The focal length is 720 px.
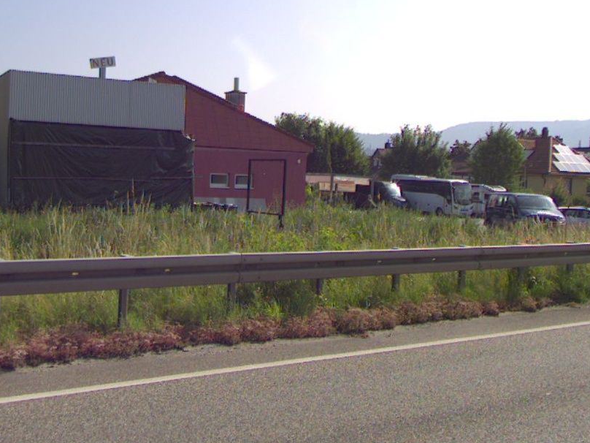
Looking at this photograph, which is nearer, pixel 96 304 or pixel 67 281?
pixel 67 281

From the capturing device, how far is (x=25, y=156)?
847 inches

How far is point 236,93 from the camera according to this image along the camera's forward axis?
1396 inches

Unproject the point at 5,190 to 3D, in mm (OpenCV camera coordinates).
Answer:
(-9003, -908, 21247)

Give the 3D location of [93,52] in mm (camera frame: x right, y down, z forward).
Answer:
(-6524, -5296, 22586)

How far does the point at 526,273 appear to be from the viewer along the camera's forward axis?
11.6 meters

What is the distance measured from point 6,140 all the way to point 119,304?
52.7 ft

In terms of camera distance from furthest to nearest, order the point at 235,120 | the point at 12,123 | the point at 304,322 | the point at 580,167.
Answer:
the point at 580,167 > the point at 235,120 > the point at 12,123 > the point at 304,322

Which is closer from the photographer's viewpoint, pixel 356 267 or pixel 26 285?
pixel 26 285

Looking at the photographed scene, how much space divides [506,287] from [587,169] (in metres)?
76.3

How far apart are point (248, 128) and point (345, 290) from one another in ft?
80.2

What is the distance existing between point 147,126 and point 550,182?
59.0m

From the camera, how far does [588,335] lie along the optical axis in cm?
872

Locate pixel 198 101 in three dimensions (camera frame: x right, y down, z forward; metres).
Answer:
(-4.24, -5.10, 31.36)

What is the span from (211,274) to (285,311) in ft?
4.14

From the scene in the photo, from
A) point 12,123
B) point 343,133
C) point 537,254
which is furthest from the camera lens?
point 343,133

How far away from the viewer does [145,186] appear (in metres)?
23.9

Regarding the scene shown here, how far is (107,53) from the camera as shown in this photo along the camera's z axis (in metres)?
22.8

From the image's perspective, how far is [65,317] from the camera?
277 inches

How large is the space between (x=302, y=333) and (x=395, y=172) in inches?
2399

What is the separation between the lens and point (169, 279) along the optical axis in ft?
23.2

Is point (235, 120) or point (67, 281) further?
point (235, 120)

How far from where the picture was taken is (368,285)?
31.3ft
